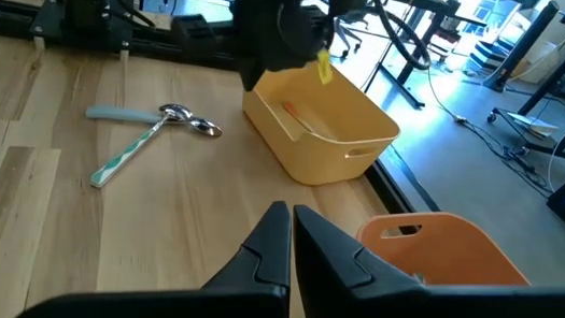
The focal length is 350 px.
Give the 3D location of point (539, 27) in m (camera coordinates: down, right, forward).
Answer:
(-1.358, 2.644, 3.681)

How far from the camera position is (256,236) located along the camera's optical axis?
0.258 ft

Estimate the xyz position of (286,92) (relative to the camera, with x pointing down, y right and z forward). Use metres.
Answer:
(-0.103, 0.006, 0.543)

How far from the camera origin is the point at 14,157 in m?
0.31

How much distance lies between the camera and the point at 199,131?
16.98 inches

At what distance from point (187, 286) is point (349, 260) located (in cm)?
24.1

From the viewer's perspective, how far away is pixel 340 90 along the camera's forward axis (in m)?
0.52

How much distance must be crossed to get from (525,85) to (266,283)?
213.82 inches

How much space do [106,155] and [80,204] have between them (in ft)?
0.23

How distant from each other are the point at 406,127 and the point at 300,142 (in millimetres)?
2497

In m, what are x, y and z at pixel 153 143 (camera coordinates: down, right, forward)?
(-0.018, -0.146, 0.388)

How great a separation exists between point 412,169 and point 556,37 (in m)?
3.23

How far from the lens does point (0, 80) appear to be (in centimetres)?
38.0

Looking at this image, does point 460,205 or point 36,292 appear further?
point 460,205

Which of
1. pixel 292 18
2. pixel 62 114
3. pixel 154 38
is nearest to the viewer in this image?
pixel 292 18

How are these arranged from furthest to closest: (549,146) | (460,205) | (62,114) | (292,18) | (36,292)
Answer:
(549,146)
(460,205)
(62,114)
(292,18)
(36,292)

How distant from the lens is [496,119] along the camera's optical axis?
3341 mm

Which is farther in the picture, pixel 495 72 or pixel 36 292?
pixel 495 72

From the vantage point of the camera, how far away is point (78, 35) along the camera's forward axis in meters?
0.46

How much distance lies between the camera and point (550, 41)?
4.08 metres

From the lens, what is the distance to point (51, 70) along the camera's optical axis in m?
0.42

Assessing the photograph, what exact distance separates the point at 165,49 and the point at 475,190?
2299mm

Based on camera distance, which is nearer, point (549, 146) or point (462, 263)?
point (462, 263)
